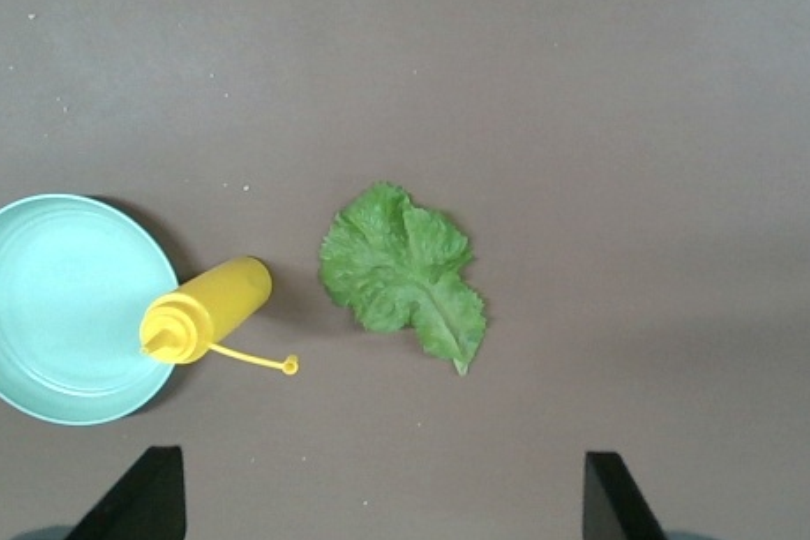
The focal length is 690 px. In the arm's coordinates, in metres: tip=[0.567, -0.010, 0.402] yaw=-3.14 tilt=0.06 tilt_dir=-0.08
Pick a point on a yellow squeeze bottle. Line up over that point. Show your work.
Yellow squeeze bottle: at (186, 325)
Where the gripper would land: (444, 239)
Offset right in the image ≈ -0.158 m
Offset up in the image ≈ -0.035 m
Image right, in the arm's axes = (cos(yaw), sin(yaw)) = (cos(-3.14), sin(-3.14)) = (-1.000, -0.002)
Image up, in the arm's axes = (-sin(yaw), cos(yaw)) = (0.002, -1.000)
Move = offset right · image right + offset up · image up = -0.158 · (-1.000, -0.002) + (-0.035) · (0.002, -1.000) = (0.158, 0.035) m
Target = tip + move = (0.567, -0.010) + (0.158, 0.035) = (0.725, 0.025) m
Length of the move = √(0.158² + 0.035²) = 0.162 m
Already lined up (within 0.02 m)? 0.162 ≥ 0.02, so no
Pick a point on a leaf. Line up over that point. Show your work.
Leaf: at (392, 255)
Where the gripper would land: (444, 239)
Offset right in the image ≈ -0.043 m
Offset up in the image ≈ -0.013 m
Image right, in the arm's axes = (cos(yaw), sin(yaw)) = (cos(-3.14), sin(-3.14)) = (-1.000, -0.002)
Image up, in the arm's axes = (-sin(yaw), cos(yaw)) = (0.002, -1.000)
Move = offset right · image right + offset up · image up = -0.043 · (-1.000, -0.002) + (-0.013) · (0.002, -1.000) = (0.043, 0.013) m
Target = tip + move = (0.567, -0.010) + (0.043, 0.013) = (0.610, 0.003) m
Length of the move = √(0.043² + 0.013²) = 0.045 m
Already lined up (within 0.02 m)? 0.045 ≥ 0.02, so no
